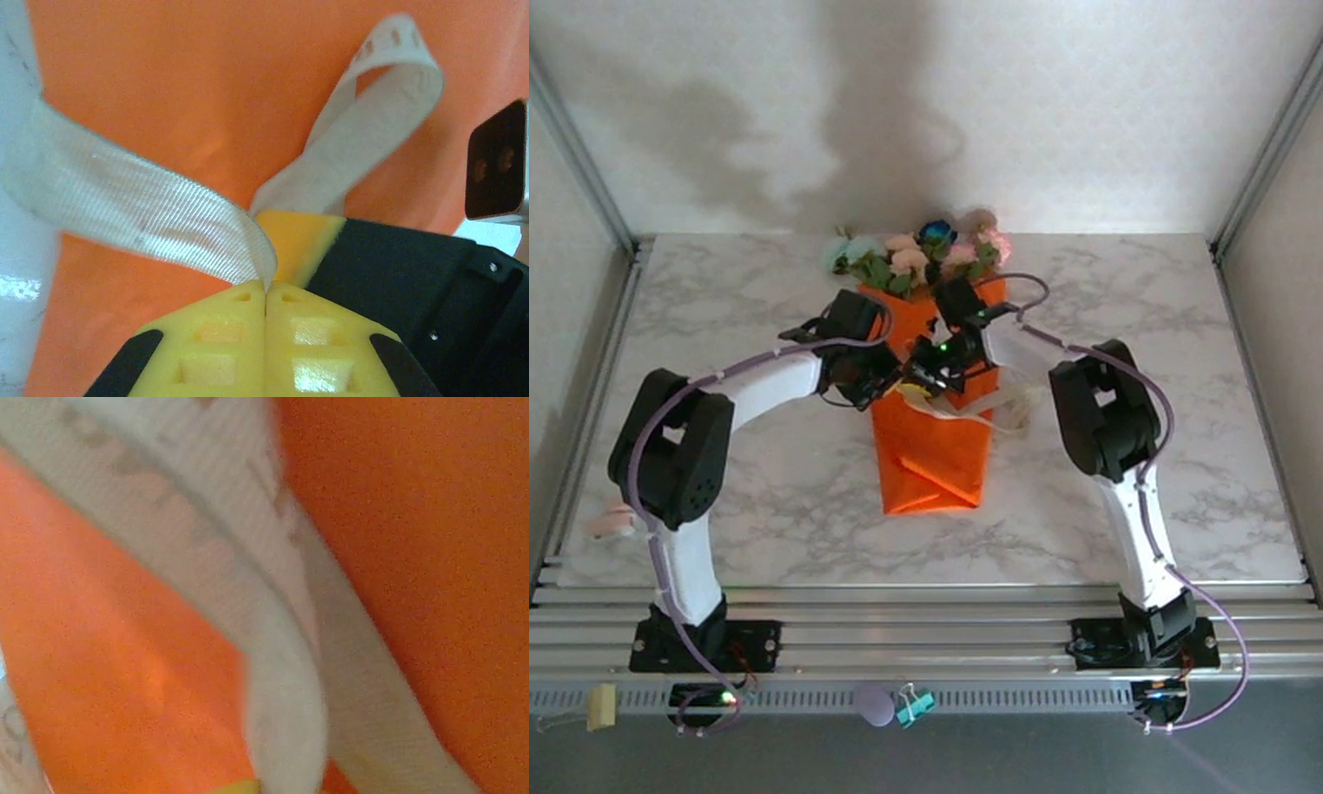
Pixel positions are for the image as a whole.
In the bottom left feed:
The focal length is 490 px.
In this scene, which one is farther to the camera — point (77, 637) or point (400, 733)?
point (77, 637)

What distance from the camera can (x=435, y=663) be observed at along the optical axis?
0.231 feet

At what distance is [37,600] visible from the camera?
140 mm

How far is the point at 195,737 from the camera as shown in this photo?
117mm

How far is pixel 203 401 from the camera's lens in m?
0.075

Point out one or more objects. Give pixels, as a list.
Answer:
- paper (497, 503)

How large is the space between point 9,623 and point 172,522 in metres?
0.089

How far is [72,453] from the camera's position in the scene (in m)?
0.094

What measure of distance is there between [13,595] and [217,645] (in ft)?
0.254

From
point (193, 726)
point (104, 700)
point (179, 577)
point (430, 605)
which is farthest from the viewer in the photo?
point (104, 700)

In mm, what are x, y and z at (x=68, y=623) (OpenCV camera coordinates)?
(-54, 8, 135)

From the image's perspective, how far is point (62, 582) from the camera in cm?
13.1

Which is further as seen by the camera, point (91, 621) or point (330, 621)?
point (91, 621)

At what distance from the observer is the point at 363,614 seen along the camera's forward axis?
0.076 m

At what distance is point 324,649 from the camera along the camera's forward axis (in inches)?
3.11

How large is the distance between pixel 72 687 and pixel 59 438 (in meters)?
0.077

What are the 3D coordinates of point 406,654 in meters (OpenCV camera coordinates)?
(0.022, 0.009, 0.074)
